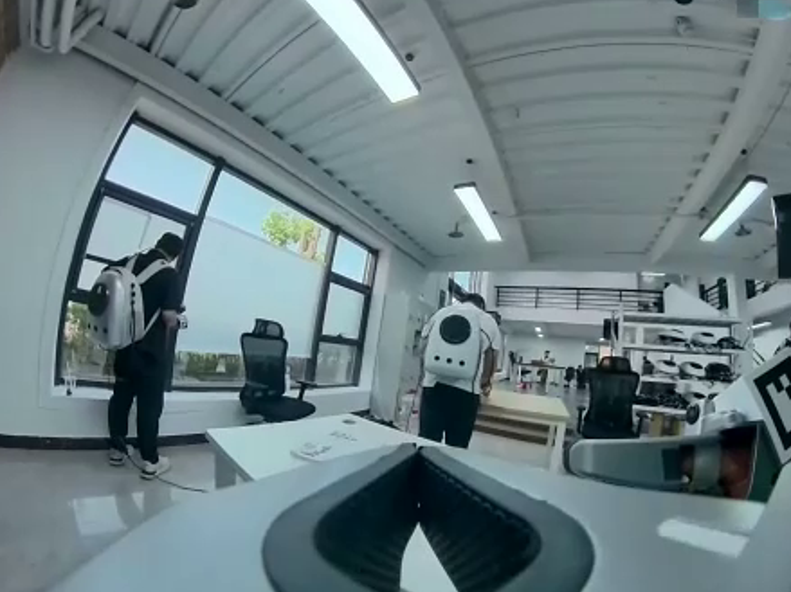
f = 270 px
Operator: Would a 0.2 m slot accommodate the backpack seen at (456, 337) widthwise? Return JSON.
Robot: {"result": false}
